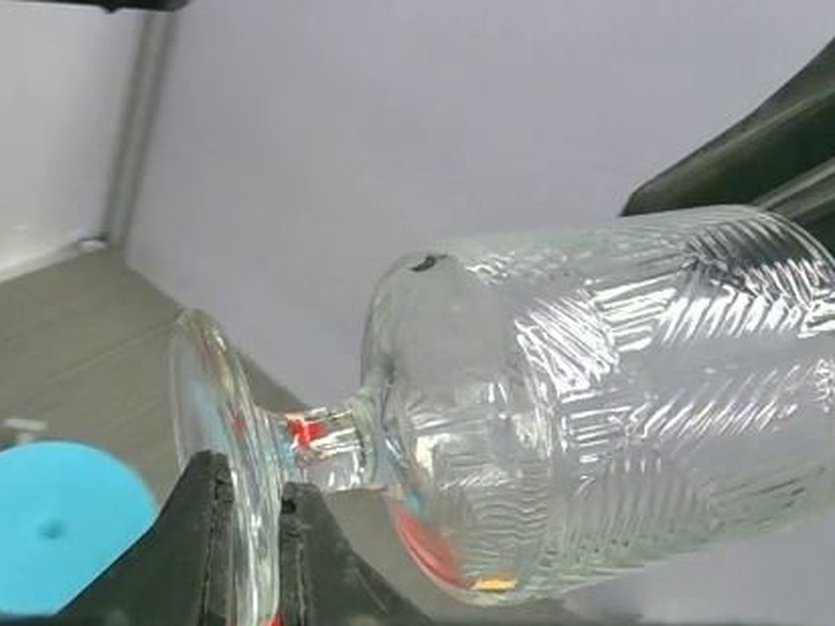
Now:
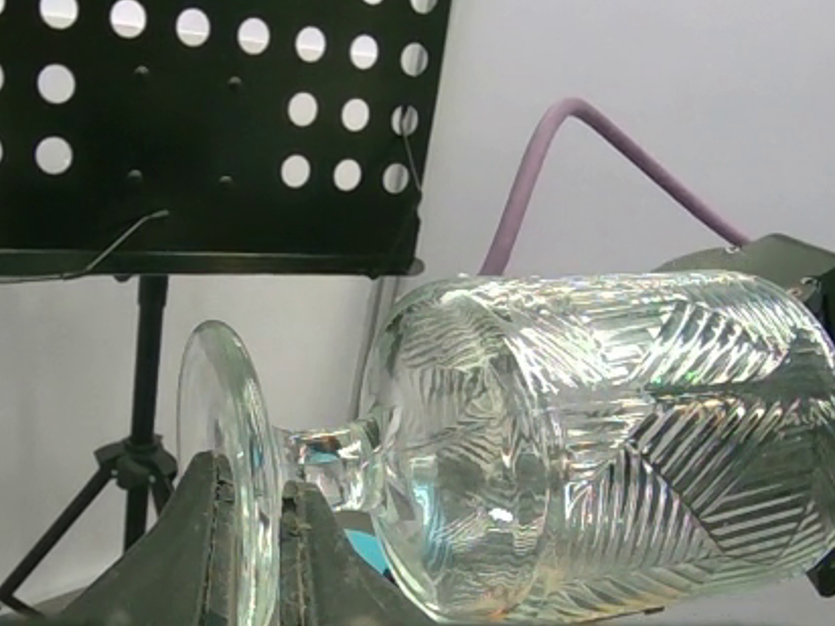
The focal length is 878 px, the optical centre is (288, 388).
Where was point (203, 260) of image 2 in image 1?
out of view
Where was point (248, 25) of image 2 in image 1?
out of view
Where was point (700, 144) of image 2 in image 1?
out of view
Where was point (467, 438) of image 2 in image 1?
moved
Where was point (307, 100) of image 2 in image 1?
out of view
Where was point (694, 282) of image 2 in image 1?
moved
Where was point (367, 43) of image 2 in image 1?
out of view
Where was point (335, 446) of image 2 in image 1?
moved
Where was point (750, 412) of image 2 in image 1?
moved
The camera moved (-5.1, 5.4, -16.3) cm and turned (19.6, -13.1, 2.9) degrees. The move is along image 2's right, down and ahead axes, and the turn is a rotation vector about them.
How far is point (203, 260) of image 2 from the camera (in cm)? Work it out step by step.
Same point in image 1: out of view, so can't triangulate
Estimated depth ≈ 61.2 cm
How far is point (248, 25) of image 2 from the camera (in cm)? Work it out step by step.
Same point in image 1: out of view, so can't triangulate
Estimated depth ≈ 57.7 cm
